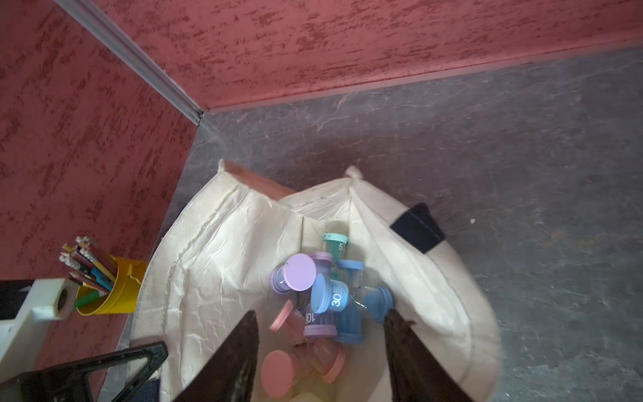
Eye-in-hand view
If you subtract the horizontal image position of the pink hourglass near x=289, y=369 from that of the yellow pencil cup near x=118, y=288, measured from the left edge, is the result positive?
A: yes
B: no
B
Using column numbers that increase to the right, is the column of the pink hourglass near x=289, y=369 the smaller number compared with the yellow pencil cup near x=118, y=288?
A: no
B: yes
A
